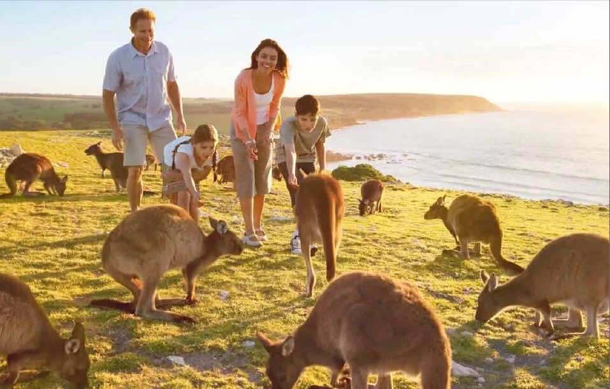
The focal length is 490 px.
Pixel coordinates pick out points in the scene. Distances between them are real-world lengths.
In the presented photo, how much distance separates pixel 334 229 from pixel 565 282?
257 cm

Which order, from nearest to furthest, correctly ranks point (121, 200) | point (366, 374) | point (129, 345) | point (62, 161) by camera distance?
point (366, 374) < point (129, 345) < point (121, 200) < point (62, 161)

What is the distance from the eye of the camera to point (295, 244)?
769cm

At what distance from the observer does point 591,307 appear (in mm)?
5293

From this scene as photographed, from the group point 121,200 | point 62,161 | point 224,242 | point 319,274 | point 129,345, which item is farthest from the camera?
point 62,161

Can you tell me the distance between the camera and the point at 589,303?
17.3 ft

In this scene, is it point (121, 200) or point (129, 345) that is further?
point (121, 200)

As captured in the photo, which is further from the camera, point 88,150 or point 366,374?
point 88,150

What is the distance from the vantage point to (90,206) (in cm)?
1022

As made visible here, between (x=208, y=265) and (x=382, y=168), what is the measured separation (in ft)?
130

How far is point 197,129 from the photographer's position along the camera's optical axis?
6.54 meters

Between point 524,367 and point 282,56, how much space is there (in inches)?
196

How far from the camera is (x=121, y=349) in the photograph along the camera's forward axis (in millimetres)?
4285

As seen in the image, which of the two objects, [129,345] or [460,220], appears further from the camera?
[460,220]

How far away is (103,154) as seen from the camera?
1500 centimetres

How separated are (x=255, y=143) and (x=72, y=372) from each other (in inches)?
169

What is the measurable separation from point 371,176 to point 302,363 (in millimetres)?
21481

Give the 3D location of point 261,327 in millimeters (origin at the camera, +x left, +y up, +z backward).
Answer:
(445, -1345, -4984)

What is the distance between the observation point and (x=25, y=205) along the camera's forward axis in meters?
9.84

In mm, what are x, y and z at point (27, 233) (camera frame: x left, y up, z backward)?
(4334, -603, -7699)

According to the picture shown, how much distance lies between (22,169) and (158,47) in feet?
19.0

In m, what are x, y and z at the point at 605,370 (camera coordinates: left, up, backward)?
(-2.90, -1.70, -4.75)

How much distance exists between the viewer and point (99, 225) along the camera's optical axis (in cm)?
851
